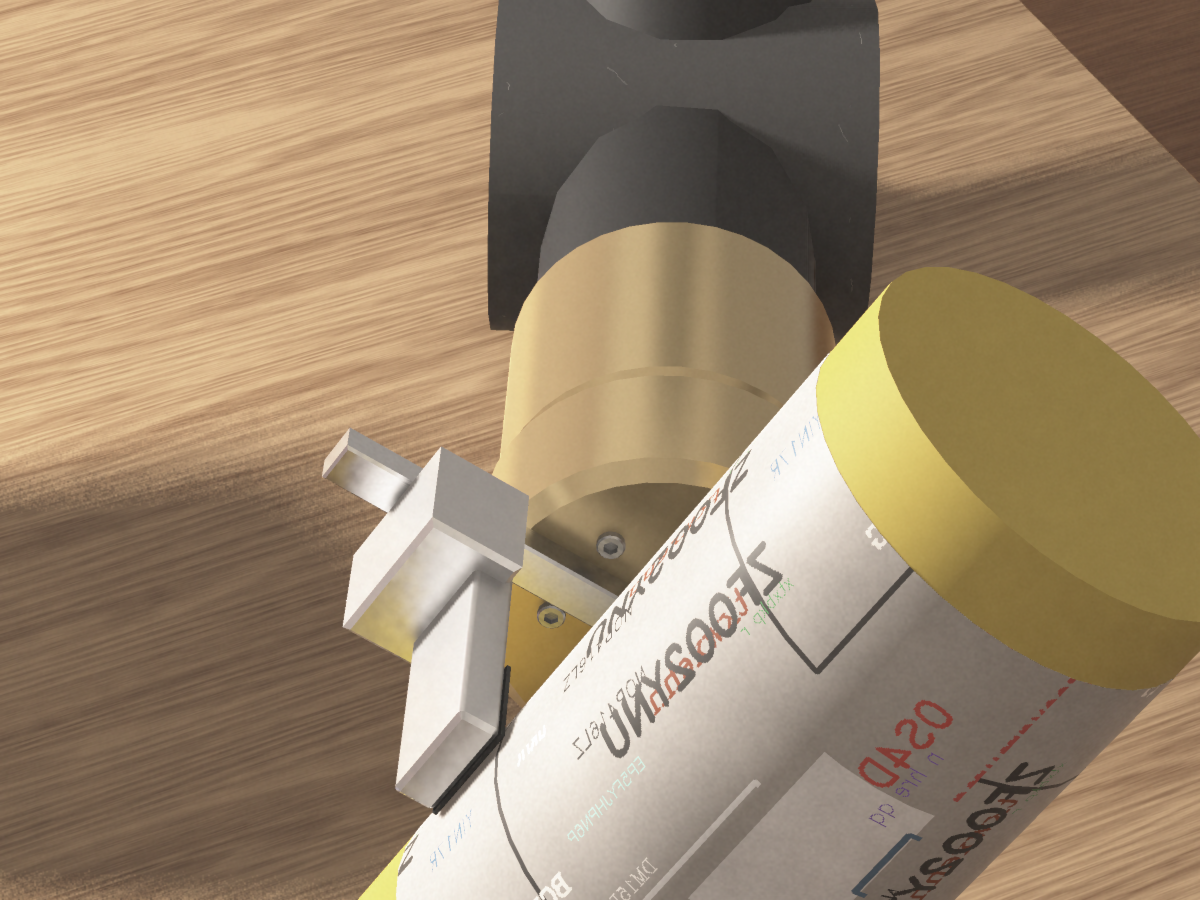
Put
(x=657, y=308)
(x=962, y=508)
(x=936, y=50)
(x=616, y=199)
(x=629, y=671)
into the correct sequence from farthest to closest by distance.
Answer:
(x=936, y=50), (x=616, y=199), (x=657, y=308), (x=629, y=671), (x=962, y=508)

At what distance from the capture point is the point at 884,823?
55.1 cm

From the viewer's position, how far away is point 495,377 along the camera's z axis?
1.082 meters

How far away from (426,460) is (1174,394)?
0.698ft

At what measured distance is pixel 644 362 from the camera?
674 mm

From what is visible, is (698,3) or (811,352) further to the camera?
(698,3)

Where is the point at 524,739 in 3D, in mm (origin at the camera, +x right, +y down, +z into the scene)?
(-12, 44, 586)

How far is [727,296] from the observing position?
0.694 m

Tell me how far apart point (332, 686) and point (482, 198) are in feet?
0.682

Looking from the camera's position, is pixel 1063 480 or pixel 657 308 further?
pixel 657 308

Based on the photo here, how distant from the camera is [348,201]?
1.141 m

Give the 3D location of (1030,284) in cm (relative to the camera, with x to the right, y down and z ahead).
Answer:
(12.6, -4.8, 111.8)

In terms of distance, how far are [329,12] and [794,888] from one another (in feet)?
2.277

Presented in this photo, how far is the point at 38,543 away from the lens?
3.371 ft

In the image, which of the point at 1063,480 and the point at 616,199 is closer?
the point at 1063,480

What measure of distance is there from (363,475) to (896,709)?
13.3cm

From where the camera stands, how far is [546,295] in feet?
2.335

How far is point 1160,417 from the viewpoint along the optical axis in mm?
575

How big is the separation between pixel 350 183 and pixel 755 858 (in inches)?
24.21

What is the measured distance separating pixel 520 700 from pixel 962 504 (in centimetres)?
16.7

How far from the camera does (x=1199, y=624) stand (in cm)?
53.7

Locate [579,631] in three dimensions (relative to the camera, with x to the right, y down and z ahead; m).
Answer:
(-0.004, 0.031, 0.664)

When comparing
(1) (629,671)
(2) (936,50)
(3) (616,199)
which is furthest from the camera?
(2) (936,50)
